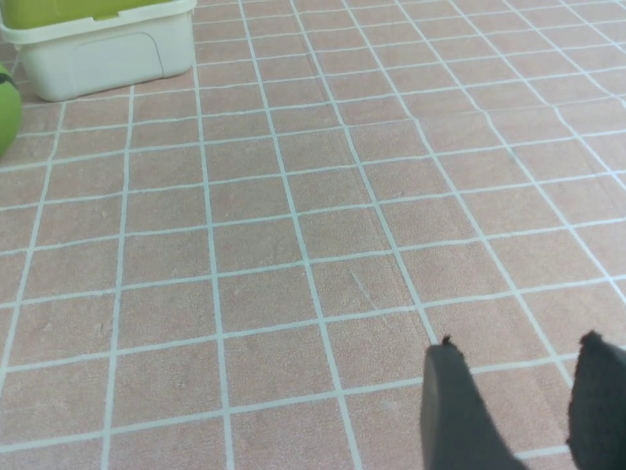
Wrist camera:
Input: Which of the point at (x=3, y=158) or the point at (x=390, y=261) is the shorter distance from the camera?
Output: the point at (x=390, y=261)
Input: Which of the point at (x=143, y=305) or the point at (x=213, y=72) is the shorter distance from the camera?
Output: the point at (x=143, y=305)
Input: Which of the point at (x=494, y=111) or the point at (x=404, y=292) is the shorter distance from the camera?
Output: the point at (x=404, y=292)
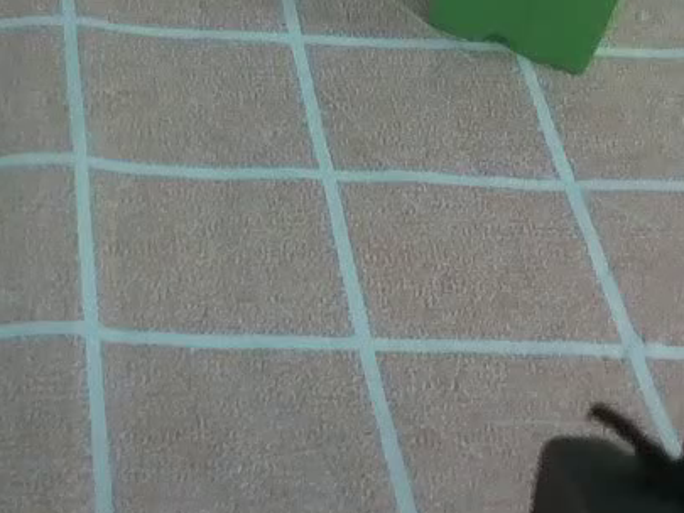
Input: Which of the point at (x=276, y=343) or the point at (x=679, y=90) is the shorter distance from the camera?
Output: the point at (x=276, y=343)
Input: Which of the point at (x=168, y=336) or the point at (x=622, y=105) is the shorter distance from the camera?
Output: the point at (x=168, y=336)
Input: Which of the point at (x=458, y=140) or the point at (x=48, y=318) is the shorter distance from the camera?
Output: the point at (x=48, y=318)
